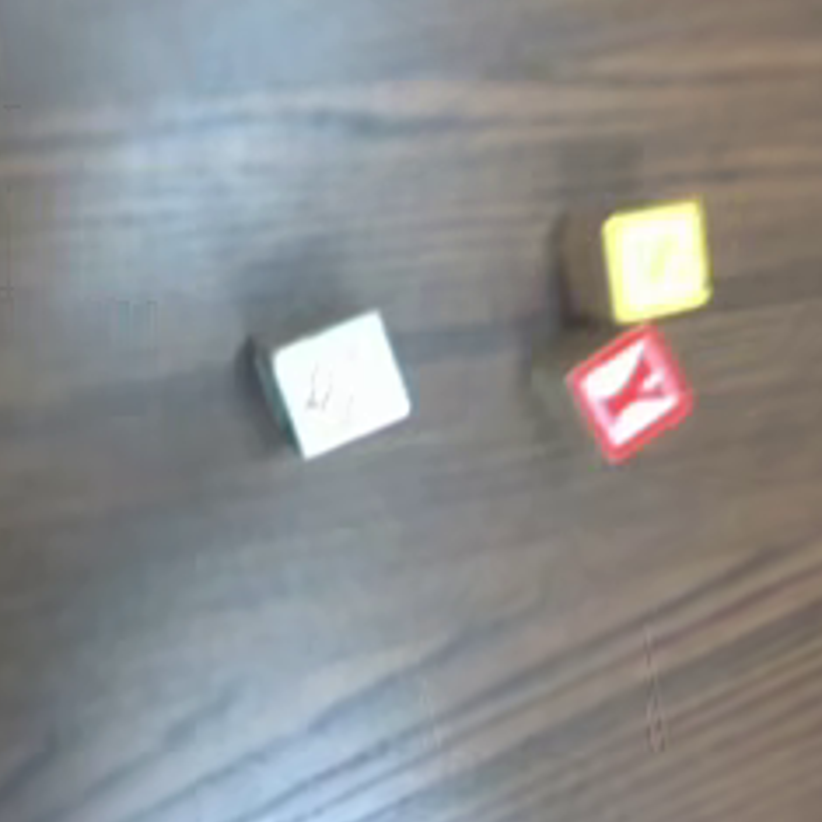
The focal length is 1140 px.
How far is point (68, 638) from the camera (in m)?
0.30
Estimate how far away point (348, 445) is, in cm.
32.5
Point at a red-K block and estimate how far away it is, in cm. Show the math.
Position in the image: (624, 383)
Endpoints: (584, 422), (676, 364)
Apparent size = √((676 − 584)² + (422 − 364)²) = 109 px
True size ≈ 3.1 cm
Distance = focal length × true size / apparent size = 1140 × 3.1 / 109 = 32.4 cm
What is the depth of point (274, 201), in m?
0.32
